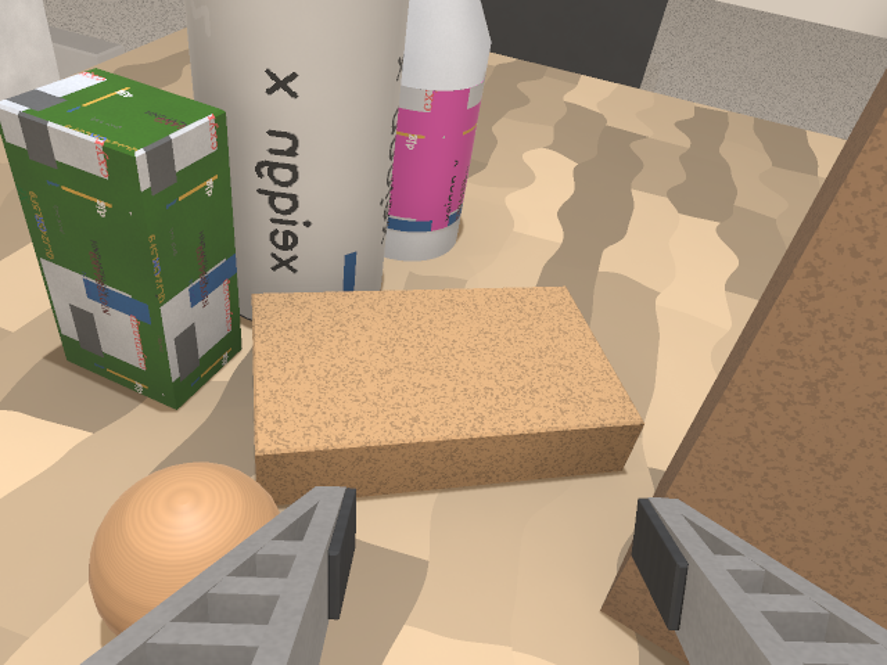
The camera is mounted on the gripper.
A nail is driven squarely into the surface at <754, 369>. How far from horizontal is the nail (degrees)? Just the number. 0
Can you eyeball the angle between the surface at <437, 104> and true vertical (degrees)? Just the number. 0
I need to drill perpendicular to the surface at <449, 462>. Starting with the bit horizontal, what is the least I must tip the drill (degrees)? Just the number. 0
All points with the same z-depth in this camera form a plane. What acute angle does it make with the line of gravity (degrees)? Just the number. 40
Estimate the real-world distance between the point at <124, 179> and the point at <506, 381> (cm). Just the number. 12.0
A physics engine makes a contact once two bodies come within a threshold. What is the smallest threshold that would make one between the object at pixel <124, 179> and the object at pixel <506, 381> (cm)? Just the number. 0.4
